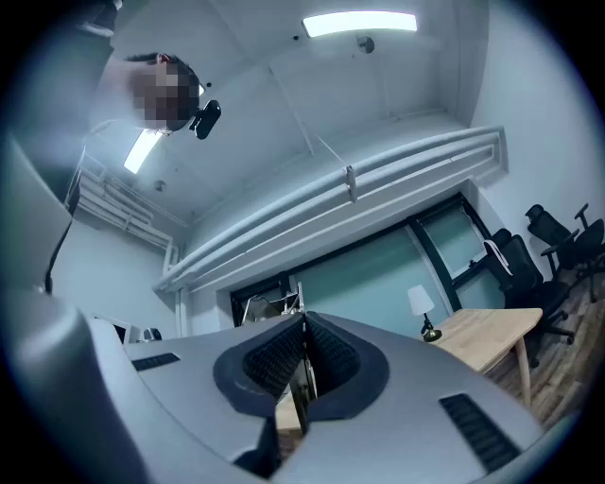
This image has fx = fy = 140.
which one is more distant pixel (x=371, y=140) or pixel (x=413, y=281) Farther: pixel (x=371, y=140)
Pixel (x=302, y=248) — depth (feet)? 4.8 ft.
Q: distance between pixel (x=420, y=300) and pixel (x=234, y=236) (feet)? Approximately 4.9 ft.
